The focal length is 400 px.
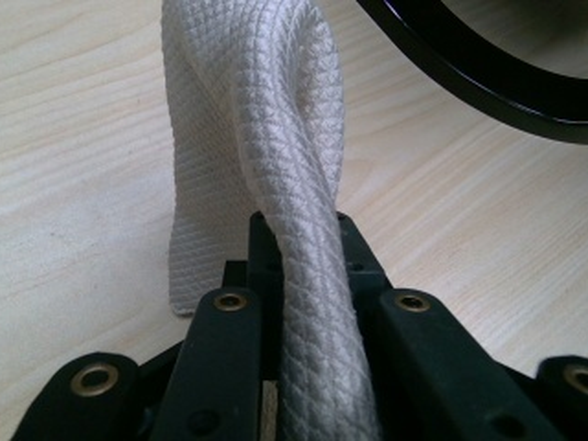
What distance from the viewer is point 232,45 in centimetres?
8.6

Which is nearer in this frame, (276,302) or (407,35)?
(276,302)

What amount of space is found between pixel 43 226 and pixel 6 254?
0.016 metres

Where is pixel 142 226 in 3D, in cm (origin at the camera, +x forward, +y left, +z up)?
(16.2, 6.3, -0.3)

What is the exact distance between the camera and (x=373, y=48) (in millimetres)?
235

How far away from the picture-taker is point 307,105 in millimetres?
101

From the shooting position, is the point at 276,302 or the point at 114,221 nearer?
the point at 276,302

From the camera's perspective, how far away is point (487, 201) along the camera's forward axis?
217 mm

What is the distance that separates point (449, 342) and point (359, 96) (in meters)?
0.178

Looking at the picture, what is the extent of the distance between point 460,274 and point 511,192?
0.062 m

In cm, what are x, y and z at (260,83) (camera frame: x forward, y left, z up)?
(8.1, 0.7, 2.8)

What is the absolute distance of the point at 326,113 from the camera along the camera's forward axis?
10.2 cm

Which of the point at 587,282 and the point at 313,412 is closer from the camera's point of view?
the point at 313,412

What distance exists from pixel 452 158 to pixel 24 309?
0.212m

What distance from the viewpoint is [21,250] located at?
146 millimetres

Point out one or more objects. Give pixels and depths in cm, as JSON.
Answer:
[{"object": "cloth", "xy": [278, 118], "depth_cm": 8.0}]

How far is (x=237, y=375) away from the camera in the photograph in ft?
0.182

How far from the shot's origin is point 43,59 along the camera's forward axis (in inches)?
6.93
